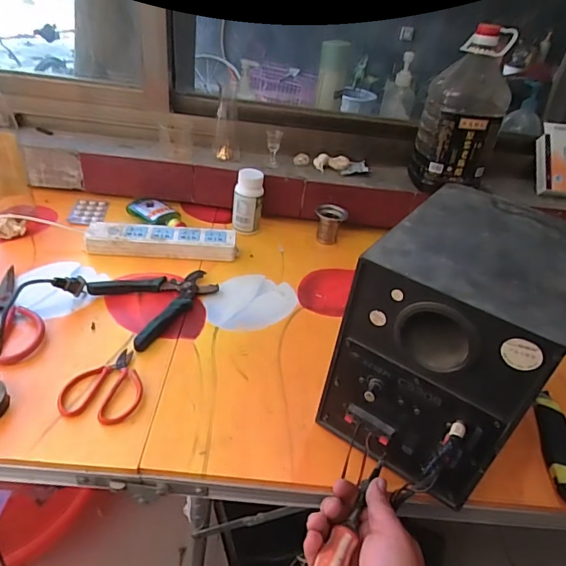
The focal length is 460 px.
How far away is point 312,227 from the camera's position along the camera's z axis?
85.1 cm

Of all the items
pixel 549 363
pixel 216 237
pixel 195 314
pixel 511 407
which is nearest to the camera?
pixel 549 363

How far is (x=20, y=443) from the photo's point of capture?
1.472 ft

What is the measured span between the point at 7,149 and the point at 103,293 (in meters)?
0.301

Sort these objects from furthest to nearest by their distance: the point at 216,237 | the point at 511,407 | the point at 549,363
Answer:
1. the point at 216,237
2. the point at 511,407
3. the point at 549,363

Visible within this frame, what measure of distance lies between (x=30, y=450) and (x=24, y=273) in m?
0.296

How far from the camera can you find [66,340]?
22.24 inches

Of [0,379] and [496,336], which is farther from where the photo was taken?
[0,379]

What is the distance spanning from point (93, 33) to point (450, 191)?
68.6 cm

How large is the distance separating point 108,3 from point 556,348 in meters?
0.859

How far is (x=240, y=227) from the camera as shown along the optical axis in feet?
2.651

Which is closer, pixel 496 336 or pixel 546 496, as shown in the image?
pixel 496 336

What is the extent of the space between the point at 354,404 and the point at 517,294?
18.3 cm

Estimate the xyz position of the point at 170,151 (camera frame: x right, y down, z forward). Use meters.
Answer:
(-0.204, -0.238, 0.824)

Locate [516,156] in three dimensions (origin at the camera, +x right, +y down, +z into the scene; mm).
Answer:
(455, -248, 889)

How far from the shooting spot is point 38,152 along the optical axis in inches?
31.84

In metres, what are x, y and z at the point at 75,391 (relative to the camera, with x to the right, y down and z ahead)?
(-0.227, 0.119, 0.499)

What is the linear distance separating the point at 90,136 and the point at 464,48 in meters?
0.673

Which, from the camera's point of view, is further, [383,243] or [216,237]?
[216,237]

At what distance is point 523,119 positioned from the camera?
951 millimetres

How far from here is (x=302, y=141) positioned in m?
0.904

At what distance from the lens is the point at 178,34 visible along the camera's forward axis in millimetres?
1816

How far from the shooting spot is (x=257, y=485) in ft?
1.449
